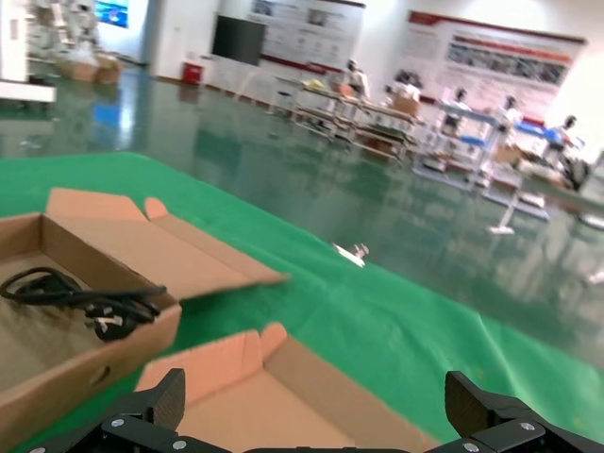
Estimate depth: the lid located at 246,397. 33.6 cm, roughly.
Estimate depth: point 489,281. 244.7 cm, roughly.
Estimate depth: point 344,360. 42.9 cm, roughly.
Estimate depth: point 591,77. 373.8 cm, roughly.
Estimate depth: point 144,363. 35.4 cm, roughly.
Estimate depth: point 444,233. 301.8 cm, roughly.
